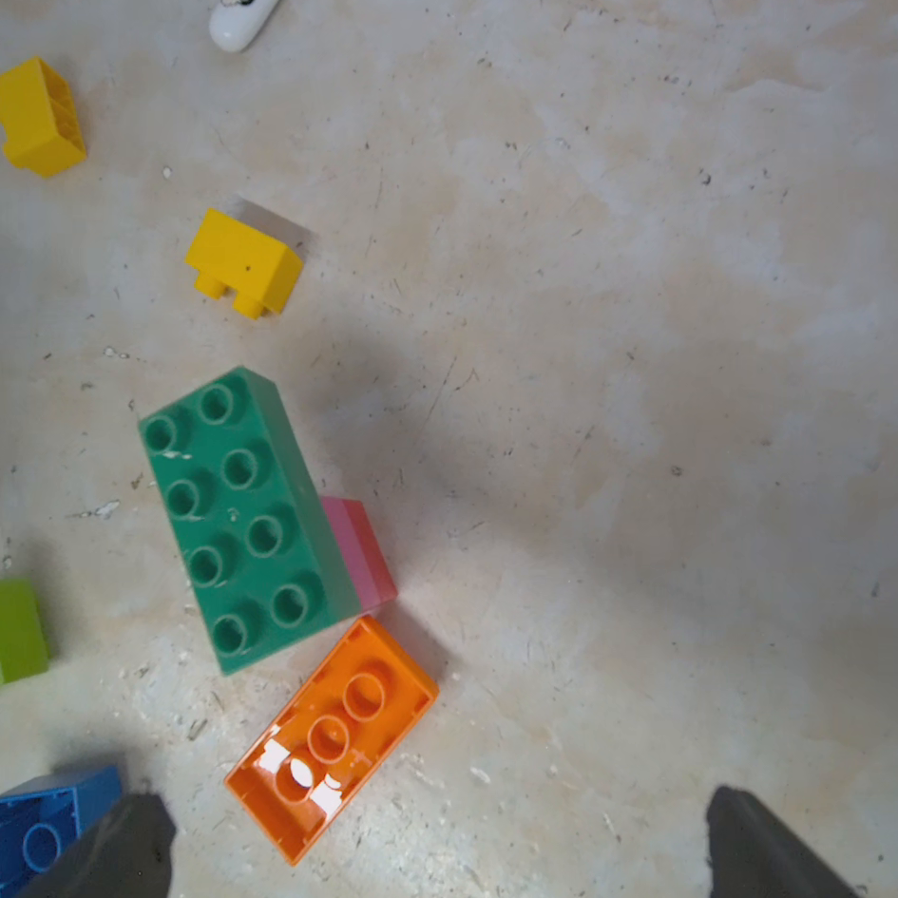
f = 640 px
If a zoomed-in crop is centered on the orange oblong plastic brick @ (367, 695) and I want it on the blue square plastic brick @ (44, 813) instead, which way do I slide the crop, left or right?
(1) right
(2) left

2

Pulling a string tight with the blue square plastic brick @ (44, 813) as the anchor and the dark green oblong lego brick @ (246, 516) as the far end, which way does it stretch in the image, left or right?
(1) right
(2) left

1

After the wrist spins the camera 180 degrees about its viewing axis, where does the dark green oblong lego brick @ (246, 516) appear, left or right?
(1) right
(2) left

1

